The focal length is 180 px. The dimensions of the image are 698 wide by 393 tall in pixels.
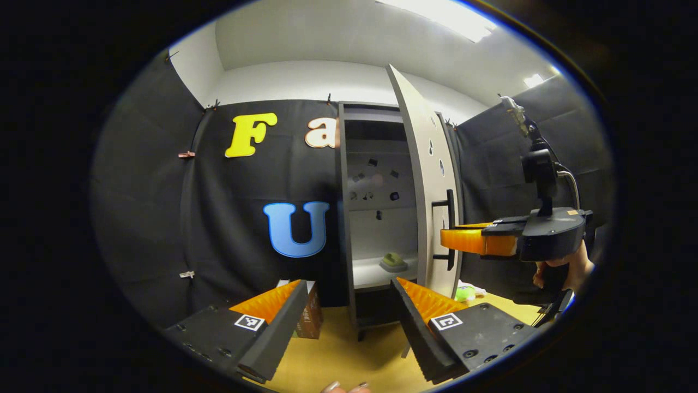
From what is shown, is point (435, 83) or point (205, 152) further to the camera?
point (435, 83)

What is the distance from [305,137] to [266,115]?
0.273m

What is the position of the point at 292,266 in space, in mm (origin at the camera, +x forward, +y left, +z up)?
(741, 261, -361)

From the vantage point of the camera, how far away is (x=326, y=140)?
844 mm

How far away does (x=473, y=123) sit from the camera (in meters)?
0.793

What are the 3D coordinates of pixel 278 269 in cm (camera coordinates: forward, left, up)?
(71.3, 32.3, -37.5)

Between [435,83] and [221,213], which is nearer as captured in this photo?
[221,213]

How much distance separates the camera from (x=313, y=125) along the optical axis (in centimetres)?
83.7

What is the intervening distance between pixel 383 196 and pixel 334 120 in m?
0.537

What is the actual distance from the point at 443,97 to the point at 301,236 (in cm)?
180.4

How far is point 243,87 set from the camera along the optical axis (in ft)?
2.457

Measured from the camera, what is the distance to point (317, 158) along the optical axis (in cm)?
82.9

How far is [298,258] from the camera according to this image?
0.754 metres

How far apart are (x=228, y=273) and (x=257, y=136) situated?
2.541 feet

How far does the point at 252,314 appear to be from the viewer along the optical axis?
0.245ft

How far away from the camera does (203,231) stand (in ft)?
1.942

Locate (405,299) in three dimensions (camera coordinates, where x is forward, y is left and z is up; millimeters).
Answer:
(100, -41, -81)

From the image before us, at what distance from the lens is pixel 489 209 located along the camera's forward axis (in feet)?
2.616

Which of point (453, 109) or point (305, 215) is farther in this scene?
point (453, 109)

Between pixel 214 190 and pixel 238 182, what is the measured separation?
131 millimetres
